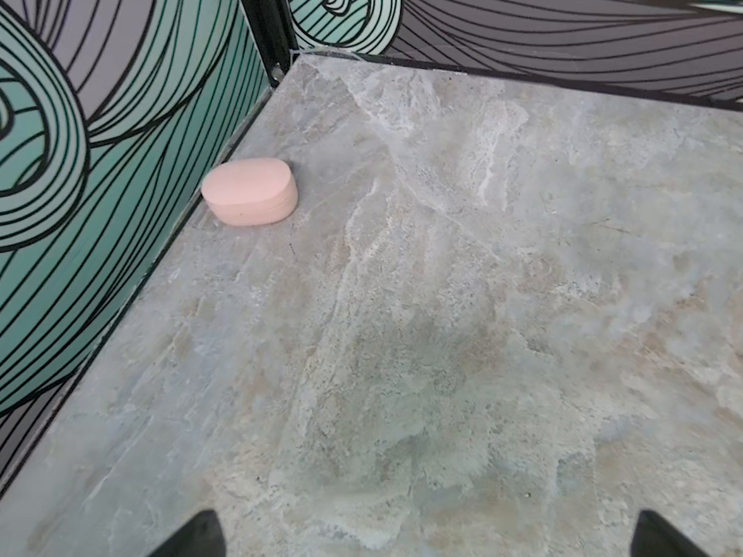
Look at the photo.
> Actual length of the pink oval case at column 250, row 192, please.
2.3 inches.
